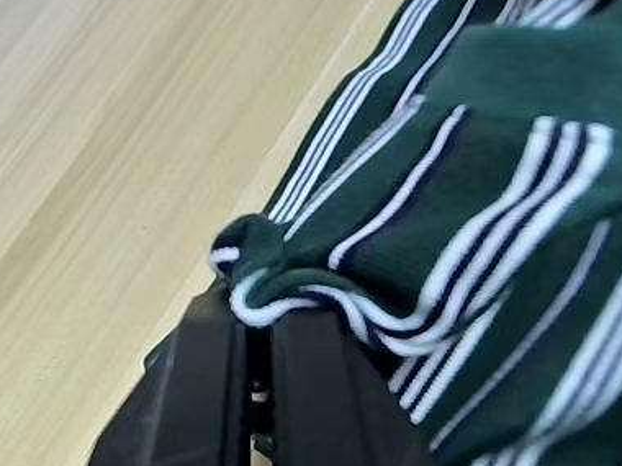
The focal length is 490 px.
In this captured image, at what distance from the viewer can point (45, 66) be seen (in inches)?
13.24

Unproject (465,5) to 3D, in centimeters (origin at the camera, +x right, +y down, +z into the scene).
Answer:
(5.6, -8.4, 19.4)

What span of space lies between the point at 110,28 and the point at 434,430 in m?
0.325

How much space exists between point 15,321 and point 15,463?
2.71 inches

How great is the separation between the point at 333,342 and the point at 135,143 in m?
0.215

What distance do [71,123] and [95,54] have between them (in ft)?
0.194

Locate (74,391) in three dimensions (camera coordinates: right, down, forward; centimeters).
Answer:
(-9.6, 6.5, 19.1)

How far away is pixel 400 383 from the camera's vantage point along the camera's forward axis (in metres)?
0.112

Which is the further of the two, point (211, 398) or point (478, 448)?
point (478, 448)

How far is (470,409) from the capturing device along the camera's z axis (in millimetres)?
114

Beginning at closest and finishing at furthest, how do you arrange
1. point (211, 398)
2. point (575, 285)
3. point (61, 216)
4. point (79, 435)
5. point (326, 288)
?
point (211, 398) → point (326, 288) → point (575, 285) → point (79, 435) → point (61, 216)

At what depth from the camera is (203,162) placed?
22.9 cm

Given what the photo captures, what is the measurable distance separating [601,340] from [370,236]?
2.17 inches

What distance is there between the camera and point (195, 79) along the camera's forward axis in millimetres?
262

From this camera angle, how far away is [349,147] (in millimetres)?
175

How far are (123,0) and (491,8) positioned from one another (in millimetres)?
260

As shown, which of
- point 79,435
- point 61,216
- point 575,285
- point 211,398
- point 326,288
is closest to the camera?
point 211,398

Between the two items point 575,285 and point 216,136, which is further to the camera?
point 216,136

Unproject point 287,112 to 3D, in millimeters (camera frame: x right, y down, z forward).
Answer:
(-11, -55, 226)

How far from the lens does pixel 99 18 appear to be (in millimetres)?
340

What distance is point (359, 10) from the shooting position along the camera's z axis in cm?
24.0

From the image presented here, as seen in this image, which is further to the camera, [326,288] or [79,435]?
[79,435]

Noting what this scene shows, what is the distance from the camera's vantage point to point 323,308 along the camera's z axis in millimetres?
85
